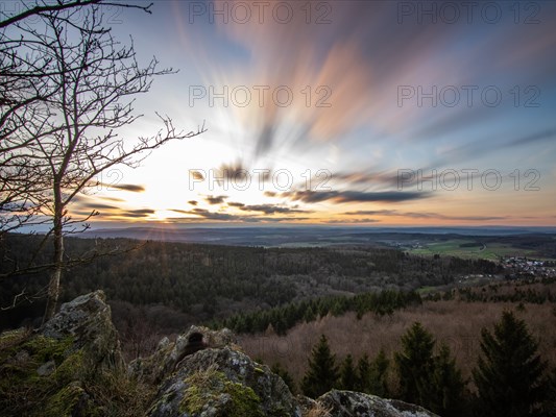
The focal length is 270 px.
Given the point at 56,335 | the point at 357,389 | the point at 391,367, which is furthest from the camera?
the point at 391,367

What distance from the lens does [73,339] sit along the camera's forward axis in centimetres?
544

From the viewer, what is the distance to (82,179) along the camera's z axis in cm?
520

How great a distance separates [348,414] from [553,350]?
87.1 ft

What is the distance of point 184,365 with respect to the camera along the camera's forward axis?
432cm

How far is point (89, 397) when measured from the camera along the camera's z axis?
385 centimetres

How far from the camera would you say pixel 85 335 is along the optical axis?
18.3 ft

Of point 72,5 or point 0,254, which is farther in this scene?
point 0,254

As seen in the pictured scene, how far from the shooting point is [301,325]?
162 feet

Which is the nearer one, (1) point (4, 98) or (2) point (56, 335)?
(1) point (4, 98)

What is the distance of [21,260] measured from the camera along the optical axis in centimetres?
321

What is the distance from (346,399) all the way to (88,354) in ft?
15.4

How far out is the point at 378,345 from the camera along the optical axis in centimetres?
3270

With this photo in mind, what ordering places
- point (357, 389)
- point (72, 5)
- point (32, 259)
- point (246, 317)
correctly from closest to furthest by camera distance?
point (72, 5) < point (32, 259) < point (357, 389) < point (246, 317)

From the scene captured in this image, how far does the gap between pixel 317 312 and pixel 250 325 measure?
1338 centimetres

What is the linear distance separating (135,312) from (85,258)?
260 ft

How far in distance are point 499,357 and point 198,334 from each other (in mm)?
13177

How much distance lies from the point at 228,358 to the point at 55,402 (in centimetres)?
221

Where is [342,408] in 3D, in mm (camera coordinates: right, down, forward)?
(1083, 3295, 4431)

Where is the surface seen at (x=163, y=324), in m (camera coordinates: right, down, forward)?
(-29.39, 30.19, 72.10)

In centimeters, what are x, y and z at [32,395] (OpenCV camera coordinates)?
(-338, 260, 395)

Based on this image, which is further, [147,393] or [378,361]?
[378,361]

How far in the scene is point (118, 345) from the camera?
6143 mm
